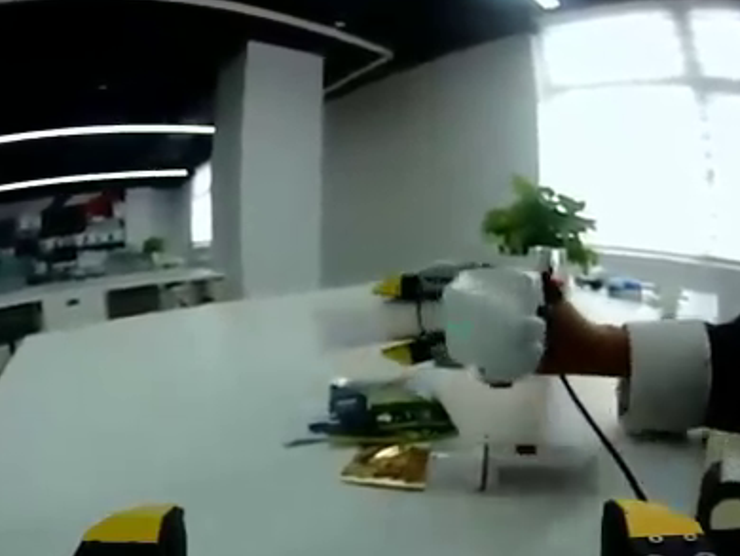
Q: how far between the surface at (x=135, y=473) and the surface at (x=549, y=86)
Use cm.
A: Around 304.6cm.
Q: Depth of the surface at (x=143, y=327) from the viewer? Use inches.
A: Around 32.3in.
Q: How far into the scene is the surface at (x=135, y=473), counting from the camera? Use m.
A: Around 0.264m.
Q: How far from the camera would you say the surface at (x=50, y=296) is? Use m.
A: Around 1.737m.
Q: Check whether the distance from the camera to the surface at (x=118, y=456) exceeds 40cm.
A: No.
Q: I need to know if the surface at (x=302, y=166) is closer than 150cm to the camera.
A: No.
